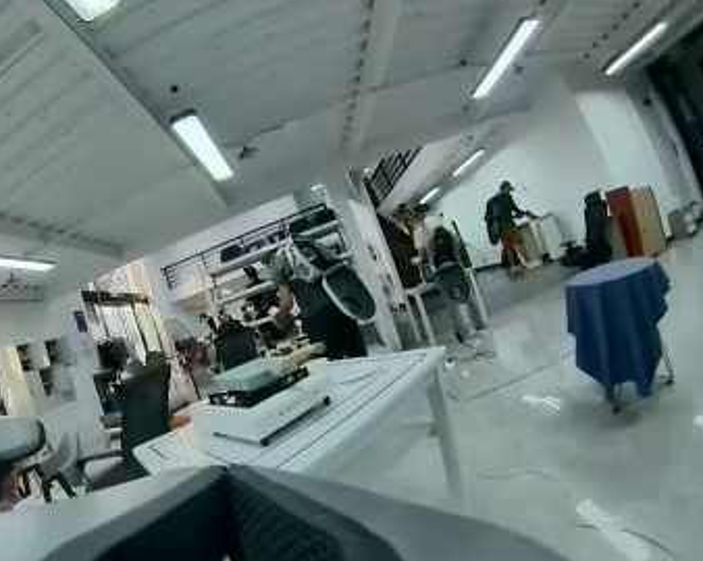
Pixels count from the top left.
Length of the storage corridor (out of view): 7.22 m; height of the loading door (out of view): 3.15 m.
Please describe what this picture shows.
The picture shows a tilted view of a bright indoor workspace with white tables, office chairs, a cloth-covered round table and several people wearing backpack-like equipment.
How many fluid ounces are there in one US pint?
16 fluid ounces
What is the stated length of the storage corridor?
The stated length of the storage corridor is 7.22 m.
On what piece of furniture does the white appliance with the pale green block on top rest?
The white appliance rests on a white table.
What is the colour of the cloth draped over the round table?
Blue
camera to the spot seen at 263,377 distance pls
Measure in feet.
2
